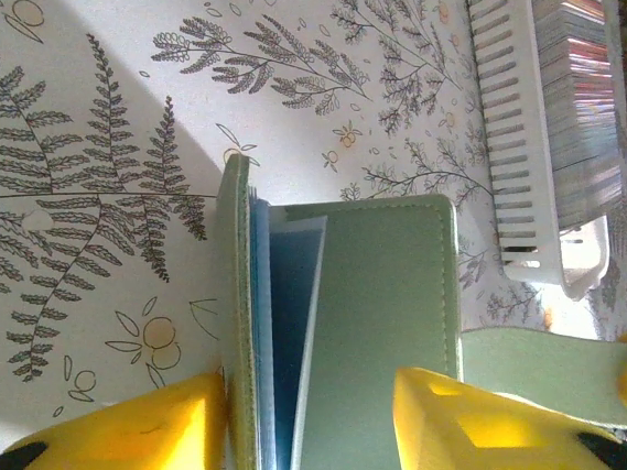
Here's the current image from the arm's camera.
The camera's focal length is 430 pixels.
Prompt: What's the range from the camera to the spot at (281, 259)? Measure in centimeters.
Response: Estimated at 10.6 cm.

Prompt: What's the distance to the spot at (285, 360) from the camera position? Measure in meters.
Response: Approximately 0.099 m.

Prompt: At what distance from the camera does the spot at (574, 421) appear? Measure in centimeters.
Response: The spot at (574, 421) sits about 6.8 cm away.

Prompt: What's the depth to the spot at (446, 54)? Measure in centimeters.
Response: 26.6 cm from the camera.

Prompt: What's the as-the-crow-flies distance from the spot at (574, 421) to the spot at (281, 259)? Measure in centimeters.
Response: The distance is about 6.7 cm.

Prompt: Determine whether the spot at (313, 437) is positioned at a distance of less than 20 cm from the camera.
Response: Yes.

